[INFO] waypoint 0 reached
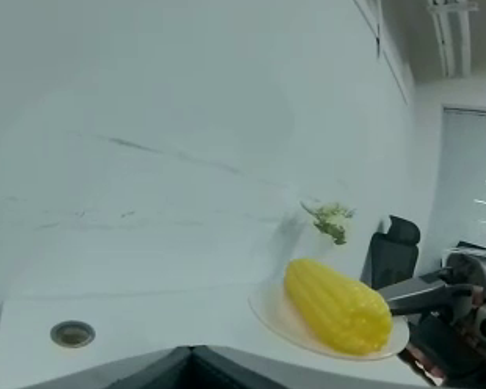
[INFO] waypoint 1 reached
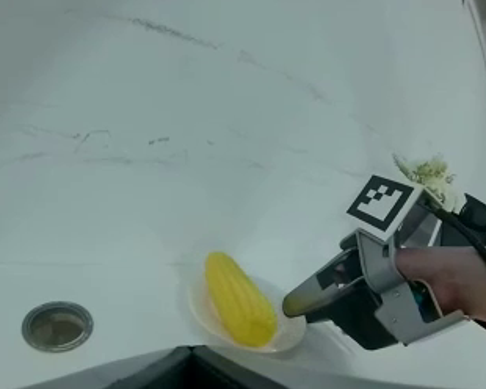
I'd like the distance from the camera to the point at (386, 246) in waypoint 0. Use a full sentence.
The point at (386, 246) in waypoint 0 has a depth from the camera of 1.663 m.
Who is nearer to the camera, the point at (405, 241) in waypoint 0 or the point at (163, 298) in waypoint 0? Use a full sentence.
Comparing the point at (405, 241) in waypoint 0 and the point at (163, 298) in waypoint 0, the smaller distance from the camera belongs to the point at (163, 298) in waypoint 0.
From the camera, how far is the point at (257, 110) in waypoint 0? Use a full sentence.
The photo places the point at (257, 110) in waypoint 0 at a depth of 0.669 m.
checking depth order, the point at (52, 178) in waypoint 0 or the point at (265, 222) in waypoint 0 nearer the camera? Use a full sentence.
In the comparison between the point at (52, 178) in waypoint 0 and the point at (265, 222) in waypoint 0, the closer to the camera is the point at (52, 178) in waypoint 0.
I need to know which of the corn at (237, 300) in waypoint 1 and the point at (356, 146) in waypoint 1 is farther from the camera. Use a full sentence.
Given the corn at (237, 300) in waypoint 1 and the point at (356, 146) in waypoint 1, the farther one from the lens is the point at (356, 146) in waypoint 1.
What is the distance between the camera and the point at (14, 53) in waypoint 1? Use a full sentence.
The depth at the point at (14, 53) in waypoint 1 is 0.165 m.
